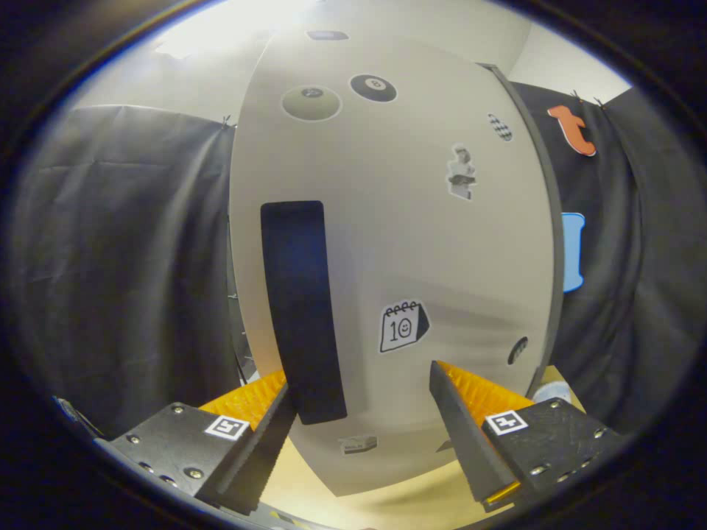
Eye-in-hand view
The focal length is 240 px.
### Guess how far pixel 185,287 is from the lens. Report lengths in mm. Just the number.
560

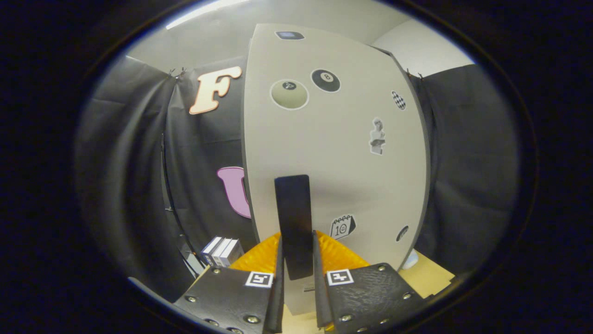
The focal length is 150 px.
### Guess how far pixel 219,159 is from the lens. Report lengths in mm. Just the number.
598

